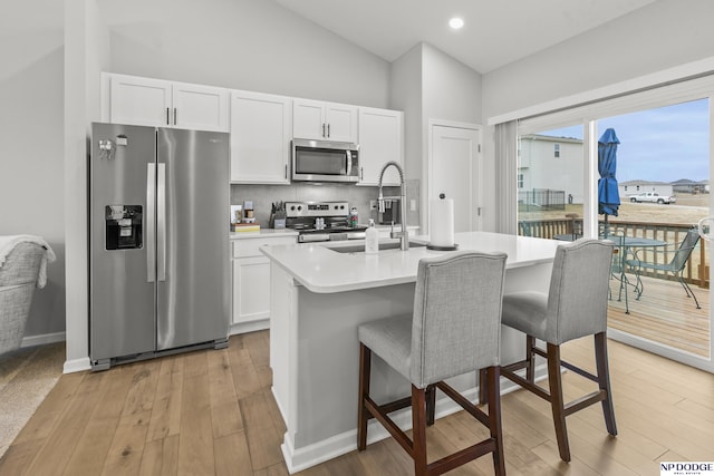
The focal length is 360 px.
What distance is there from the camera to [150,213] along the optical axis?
266 centimetres

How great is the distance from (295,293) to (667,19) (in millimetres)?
3321

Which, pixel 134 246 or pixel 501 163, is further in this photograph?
pixel 501 163

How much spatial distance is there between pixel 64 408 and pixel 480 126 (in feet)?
15.1

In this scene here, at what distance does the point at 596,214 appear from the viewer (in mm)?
3311

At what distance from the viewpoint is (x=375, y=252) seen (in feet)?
6.60

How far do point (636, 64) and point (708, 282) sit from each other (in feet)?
5.71

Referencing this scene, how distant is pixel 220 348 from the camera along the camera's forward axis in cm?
297

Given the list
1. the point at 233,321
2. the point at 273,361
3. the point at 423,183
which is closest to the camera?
the point at 273,361

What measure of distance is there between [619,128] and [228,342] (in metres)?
3.78

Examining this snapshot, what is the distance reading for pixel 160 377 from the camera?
8.14 feet

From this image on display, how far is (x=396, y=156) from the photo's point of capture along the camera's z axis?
434 cm

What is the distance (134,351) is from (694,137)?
173 inches

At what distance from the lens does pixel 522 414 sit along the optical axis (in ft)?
6.66

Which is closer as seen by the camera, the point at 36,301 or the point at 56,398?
the point at 56,398

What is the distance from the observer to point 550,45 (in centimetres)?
352

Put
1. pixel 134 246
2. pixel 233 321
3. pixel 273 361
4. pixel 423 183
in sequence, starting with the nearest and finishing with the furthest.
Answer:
pixel 273 361
pixel 134 246
pixel 233 321
pixel 423 183

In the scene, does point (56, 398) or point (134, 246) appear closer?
point (56, 398)

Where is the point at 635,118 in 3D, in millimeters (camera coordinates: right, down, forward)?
(2279, -977, 2979)

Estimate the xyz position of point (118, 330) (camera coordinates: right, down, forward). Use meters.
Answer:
(-1.71, 0.67, 2.62)

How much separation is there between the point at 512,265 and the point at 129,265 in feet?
8.37

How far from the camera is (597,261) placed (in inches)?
69.0

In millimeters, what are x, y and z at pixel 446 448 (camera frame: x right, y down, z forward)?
(431, 1011, 1744)
